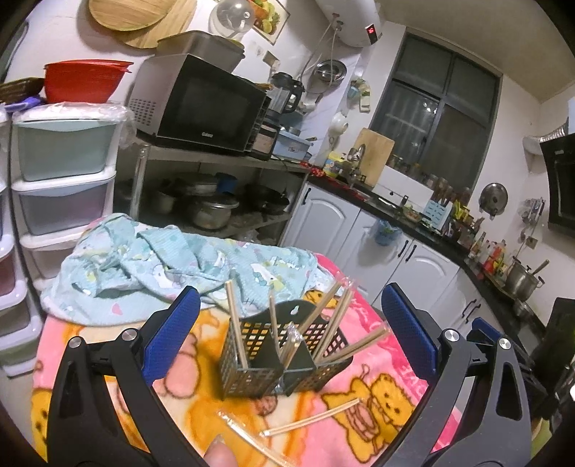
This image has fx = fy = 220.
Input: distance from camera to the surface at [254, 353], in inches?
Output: 12.5 inches or so.
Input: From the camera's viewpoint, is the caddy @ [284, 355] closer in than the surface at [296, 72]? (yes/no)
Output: Yes.
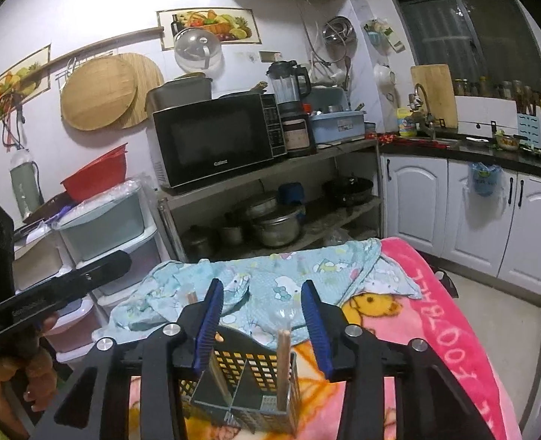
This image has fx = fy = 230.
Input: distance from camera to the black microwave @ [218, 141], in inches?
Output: 28.5 inches or so.
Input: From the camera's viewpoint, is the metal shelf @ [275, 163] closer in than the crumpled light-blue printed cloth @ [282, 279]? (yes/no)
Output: No.
